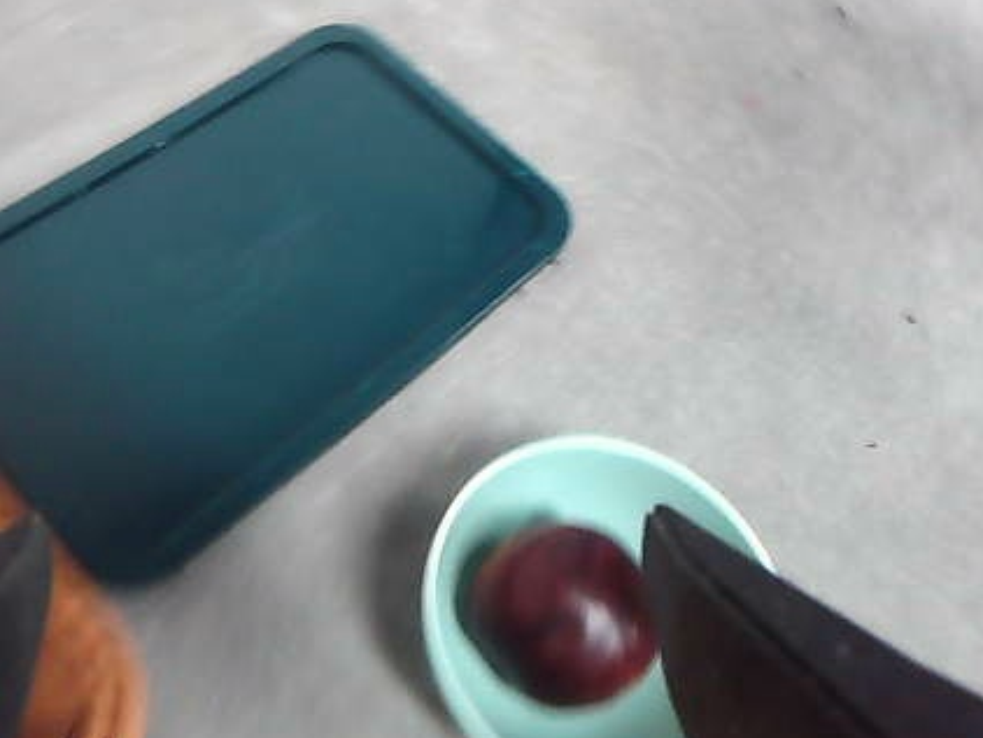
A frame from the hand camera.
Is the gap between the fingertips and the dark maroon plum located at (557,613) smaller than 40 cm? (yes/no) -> Yes
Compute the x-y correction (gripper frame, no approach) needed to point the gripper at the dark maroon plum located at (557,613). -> Right by 6.4 cm / down by 14.1 cm
